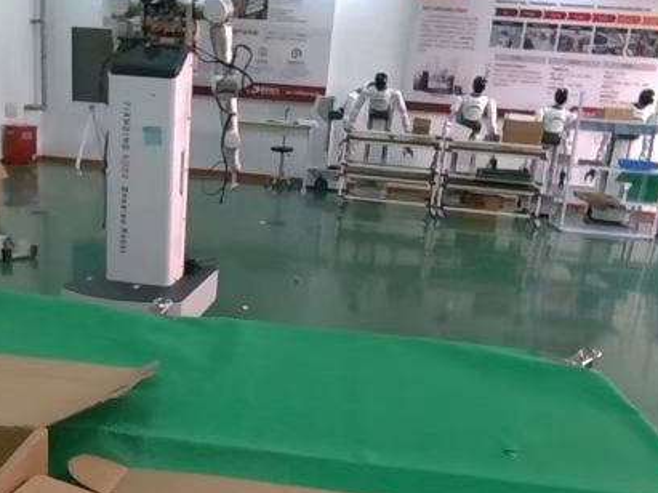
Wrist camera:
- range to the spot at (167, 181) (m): 2.52
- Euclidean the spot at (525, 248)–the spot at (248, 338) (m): 4.93
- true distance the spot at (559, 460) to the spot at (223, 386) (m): 0.32
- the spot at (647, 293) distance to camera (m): 4.44
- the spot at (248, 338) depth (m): 0.74
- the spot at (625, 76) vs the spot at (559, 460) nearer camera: spot at (559, 460)
